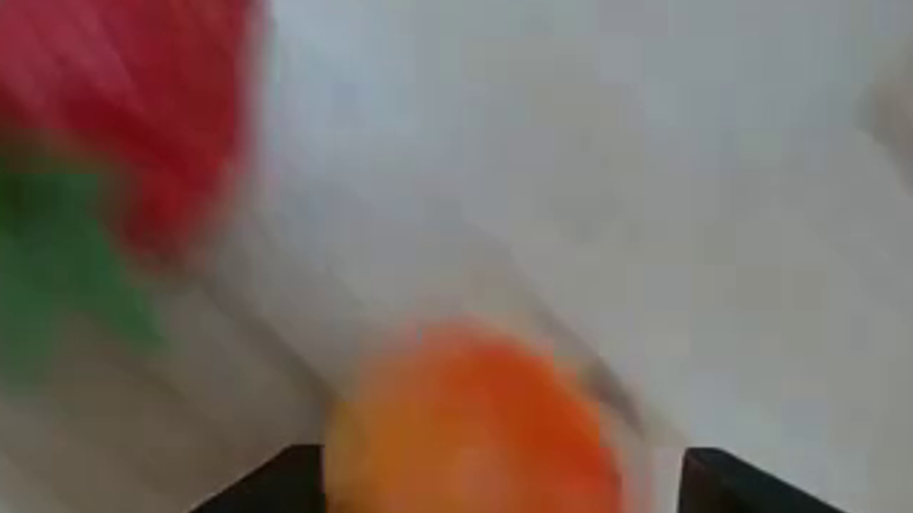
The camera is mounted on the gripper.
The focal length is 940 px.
Input: When shrinking the frame from the left edge only, which survives the crop longest, the orange fruit near x=475, y=471 or the strawberry near x=118, y=61?
Output: the orange fruit
Input: Scanning the photo from top to bottom, which of the strawberry near x=118, y=61 or the orange fruit near x=475, y=471 would you reach last?
Output: the orange fruit
Input: If the photo is revealed on screen with an upward wipe, which of the strawberry near x=118, y=61 or the orange fruit near x=475, y=471 shows up first?
Output: the orange fruit
